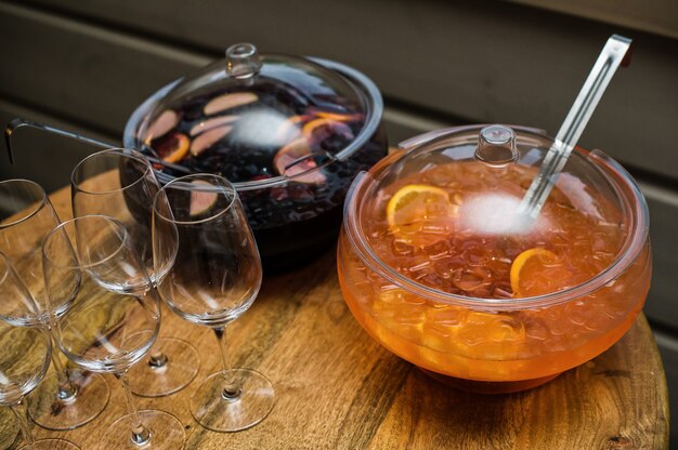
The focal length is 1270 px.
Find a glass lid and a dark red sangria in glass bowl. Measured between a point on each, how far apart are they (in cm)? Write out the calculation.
Glass lid: at (481, 216), depth ≈ 117.1 cm
Dark red sangria in glass bowl: at (269, 141), depth ≈ 127.2 cm
Difference across the image ≈ 21.5 cm
Depth difference = 127.2 - 117.1 = 10.1 cm
Total distance = √(difference across the image² + depth difference²) = √(21.5² + 10.1²) = 23.8 cm
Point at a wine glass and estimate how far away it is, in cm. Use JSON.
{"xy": [211, 287], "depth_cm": 112.1}
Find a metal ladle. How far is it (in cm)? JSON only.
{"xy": [78, 136], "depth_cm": 124.9}
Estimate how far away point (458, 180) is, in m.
1.22
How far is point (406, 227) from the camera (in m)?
1.19
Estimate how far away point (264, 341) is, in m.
1.25
